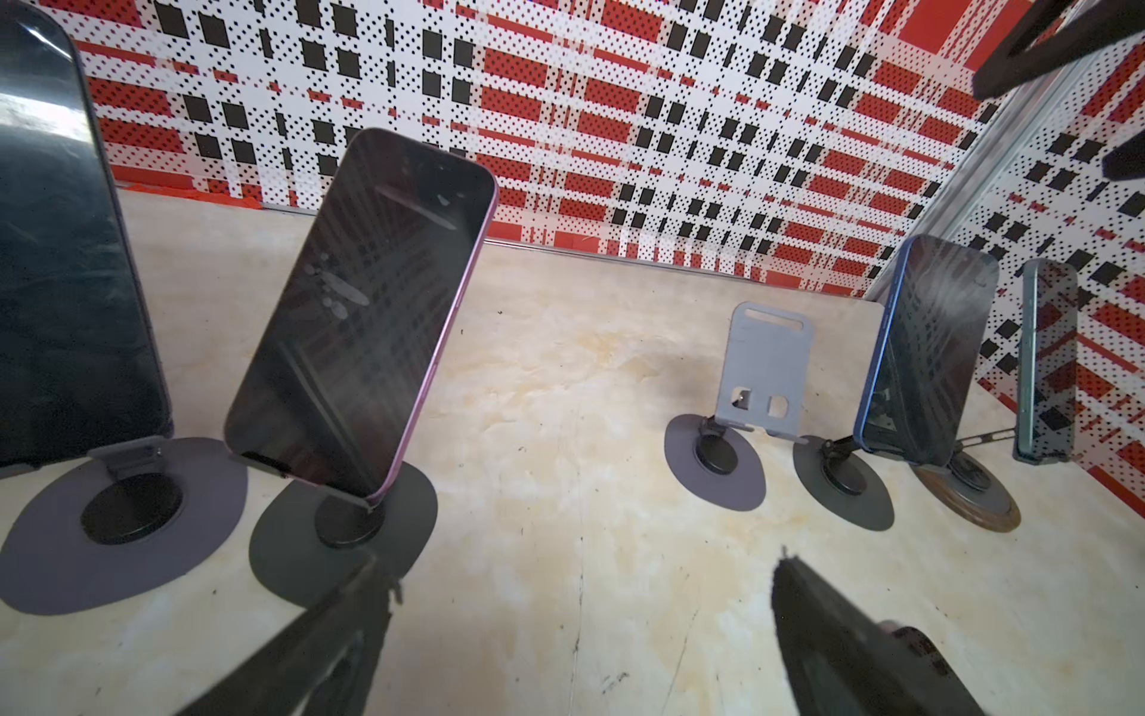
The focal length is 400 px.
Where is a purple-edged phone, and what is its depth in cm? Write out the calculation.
Pixel: (340, 374)
Opposite edges: (300, 478), (422, 144)
Apparent span = √((422 − 300)² + (478 − 144)²) = 356 px
True span ≈ 14.5 cm
Distance from the camera = focal length × true span / apparent span = 400 × 14.5 / 356 = 16.3 cm
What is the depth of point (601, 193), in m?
0.553
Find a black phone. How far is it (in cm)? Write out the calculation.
Pixel: (1047, 349)
Opposite edges: (1043, 463), (1053, 261)
Apparent span = √((1053 − 1043)² + (463 − 261)²) = 202 px
True span ≈ 14.9 cm
Distance from the camera = focal length × true span / apparent span = 400 × 14.9 / 202 = 29.5 cm
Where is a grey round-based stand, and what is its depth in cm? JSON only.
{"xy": [300, 568], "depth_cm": 19.6}
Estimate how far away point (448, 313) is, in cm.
17.7
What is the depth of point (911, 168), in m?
0.602
